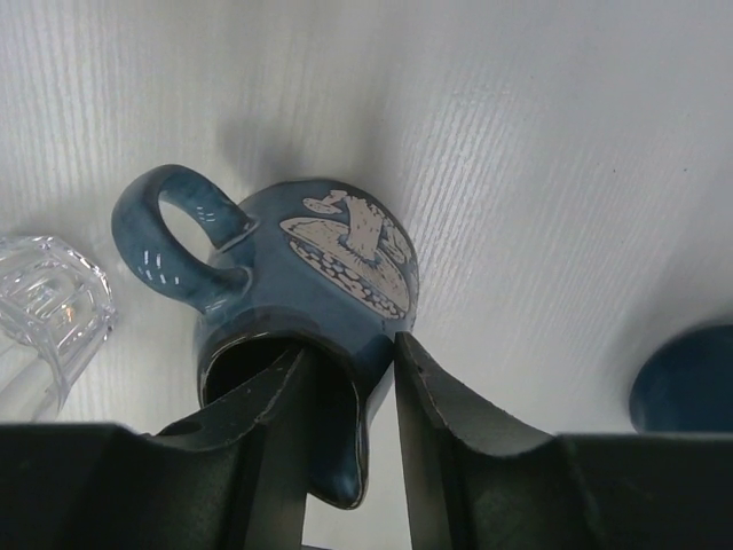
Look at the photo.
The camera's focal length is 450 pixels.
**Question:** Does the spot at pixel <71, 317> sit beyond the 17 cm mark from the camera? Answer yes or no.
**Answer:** yes

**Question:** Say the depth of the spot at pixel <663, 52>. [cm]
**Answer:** 16.6 cm

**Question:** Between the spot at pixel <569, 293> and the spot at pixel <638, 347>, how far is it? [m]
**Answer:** 0.051 m

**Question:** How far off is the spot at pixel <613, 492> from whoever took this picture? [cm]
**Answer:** 3.2 cm

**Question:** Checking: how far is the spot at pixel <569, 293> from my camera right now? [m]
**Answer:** 0.211 m

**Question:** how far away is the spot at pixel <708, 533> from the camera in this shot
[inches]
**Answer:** 1.2 in

